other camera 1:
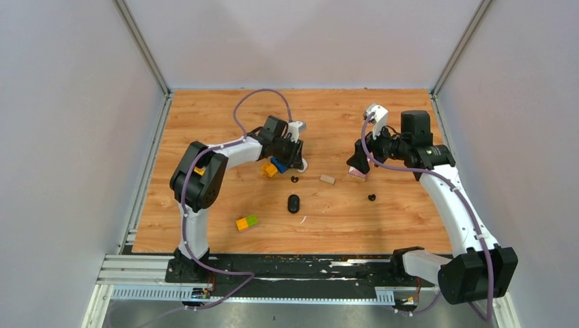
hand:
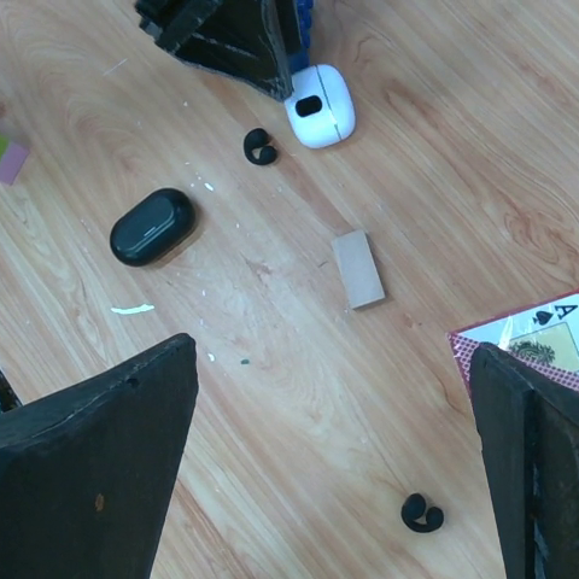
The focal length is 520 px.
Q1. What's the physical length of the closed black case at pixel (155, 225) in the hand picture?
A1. 2.6 inches

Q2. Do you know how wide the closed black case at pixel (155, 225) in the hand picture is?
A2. 1.6 inches

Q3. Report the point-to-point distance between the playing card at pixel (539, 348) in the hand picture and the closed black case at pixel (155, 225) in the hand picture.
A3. 10.6 inches

